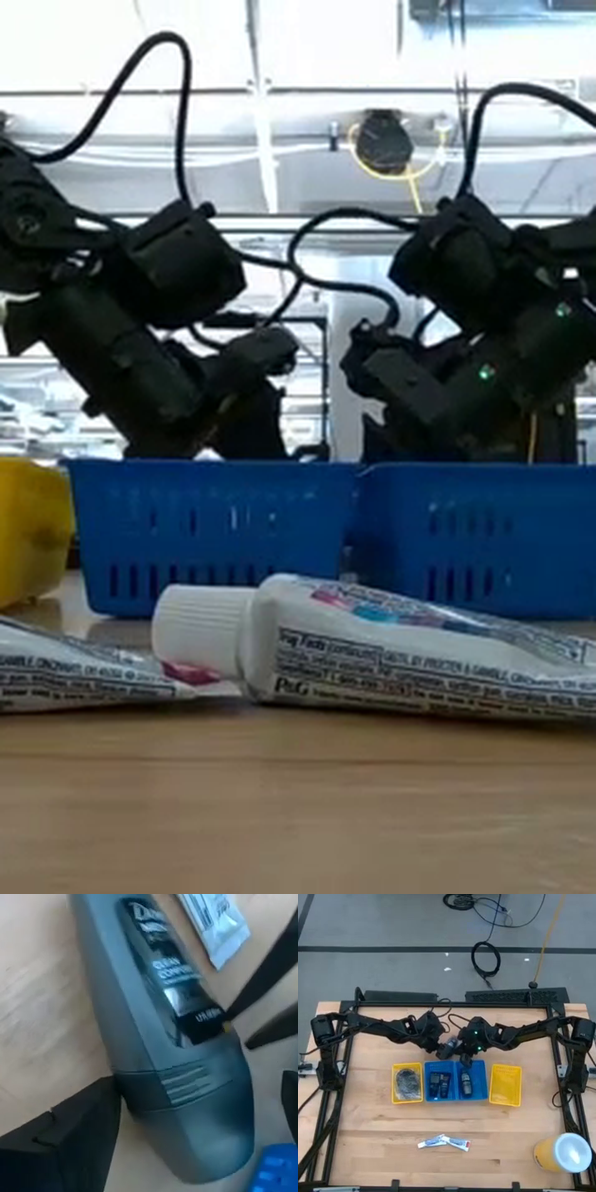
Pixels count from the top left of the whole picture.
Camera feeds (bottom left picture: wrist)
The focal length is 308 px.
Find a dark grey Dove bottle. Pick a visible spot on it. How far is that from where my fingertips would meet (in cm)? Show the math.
Where the fingertips would meet: at (202, 1082), depth ≈ 11.0 cm
Dark grey Dove bottle: at (152, 1017), depth ≈ 8.9 cm
Ahead = object depth − fingertip depth = 8.9 − 11.0 = -2.1 cm
Right of the fingertips ≈ -1.6 cm
Down from the fingertips ≈ -2.2 cm
Straight-line distance = √(ahead² + right² + down²) = √((-2.1)² + (-1.6)² + (-2.2)²) = 3.4 cm
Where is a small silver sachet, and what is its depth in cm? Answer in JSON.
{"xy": [200, 898], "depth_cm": 14.3}
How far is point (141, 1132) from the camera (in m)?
0.120
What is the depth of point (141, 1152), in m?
0.119
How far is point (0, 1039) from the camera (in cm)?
9.9
